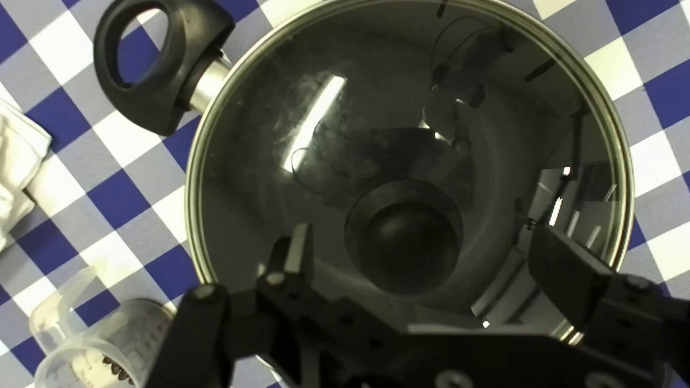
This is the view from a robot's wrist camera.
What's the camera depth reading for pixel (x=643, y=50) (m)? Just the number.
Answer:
0.297
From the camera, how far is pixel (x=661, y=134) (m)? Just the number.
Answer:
0.310
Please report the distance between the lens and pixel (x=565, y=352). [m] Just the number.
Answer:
0.091
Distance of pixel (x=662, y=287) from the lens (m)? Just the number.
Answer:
0.339
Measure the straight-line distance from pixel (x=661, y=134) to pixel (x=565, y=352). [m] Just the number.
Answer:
0.306
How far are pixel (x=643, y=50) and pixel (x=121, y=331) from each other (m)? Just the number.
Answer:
0.464
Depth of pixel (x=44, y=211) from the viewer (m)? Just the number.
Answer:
0.366
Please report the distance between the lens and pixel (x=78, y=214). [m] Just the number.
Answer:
0.364
